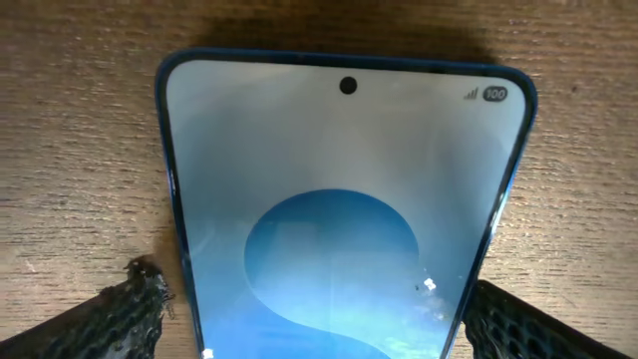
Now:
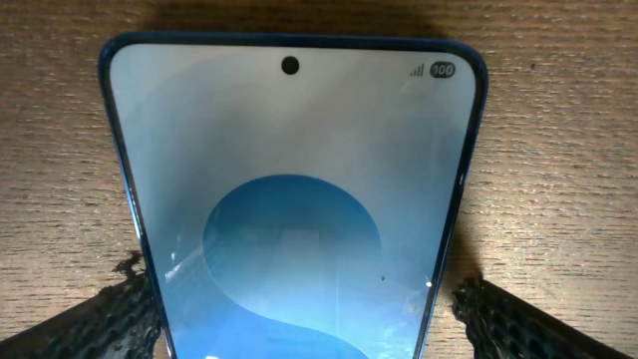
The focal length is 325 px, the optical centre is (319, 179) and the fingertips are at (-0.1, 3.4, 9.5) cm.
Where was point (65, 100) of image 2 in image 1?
[112, 110]
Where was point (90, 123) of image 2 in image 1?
[135, 132]
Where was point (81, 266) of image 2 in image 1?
[113, 272]
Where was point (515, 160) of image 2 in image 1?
[548, 177]
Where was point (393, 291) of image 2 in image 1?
[424, 300]
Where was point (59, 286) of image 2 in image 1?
[89, 291]
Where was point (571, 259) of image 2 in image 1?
[592, 271]
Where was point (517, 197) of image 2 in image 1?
[547, 212]
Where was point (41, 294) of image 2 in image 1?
[71, 298]
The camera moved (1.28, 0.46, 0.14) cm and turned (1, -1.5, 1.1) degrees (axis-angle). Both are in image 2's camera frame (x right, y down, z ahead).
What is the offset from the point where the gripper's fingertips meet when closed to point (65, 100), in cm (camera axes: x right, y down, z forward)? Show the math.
In image 1: (112, 110)
Lens distortion: small
Without the rotation = (112, 110) rotated by (-1, 1.5, -1.1) degrees = (123, 121)
Disparity in x = 123 - 65 = 58 px
Pixels from centre = 123 - 319 = -196 px
Depth = (focal length × move right - pixels from centre × move ahead) / disparity = (325 × 1.28 - (-196) × 0.14) / 58 = (416 - (-27.44)) / 58 = 443.44 / 58 = 7.6 cm
Right of the camera = (x - centre x) × depth / focal length = (65 - 319) × 7.6 / 325 = -5.9 cm
Down from the camera = (y - centre y) × depth / focal length = (100 - 179) × 7.6 / 325 = -1.8 cm
From the fingertips = (right, down, depth) - fingertips = (-5.9, -1.8, 7.6) - (-0.1, 3.4, 9.5) = (-5.8, -5.2, -1.9) cm
Between the fingers? no
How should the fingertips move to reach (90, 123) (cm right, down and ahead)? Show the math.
In image 1: (135, 132)
Lens distortion: small
Without the rotation = (135, 132) rotated by (-1, 1.5, -1.1) degrees = (146, 142)
Disparity in x = 146 - 90 = 56 px
Pixels from centre = 146 - 319 = -173 px
Depth = (focal length × move right - pixels from centre × move ahead) / disparity = (325 × 1.28 - (-173) × 0.14) / 56 = (416 - (-24.22)) / 56 = 440.22 / 56 = 7.9 cm
Right of the camera = (x - centre x) × depth / focal length = (90 - 319) × 7.9 / 325 = -5.6 cm
Down from the camera = (y - centre y) × depth / focal length = (123 - 179) × 7.9 / 325 = -1.4 cm
From the fingertips = (right, down, depth) - fingertips = (-5.6, -1.4, 7.9) - (-0.1, 3.4, 9.5) = (-5.5, -4.8, -1.6) cm
Between the fingers? no
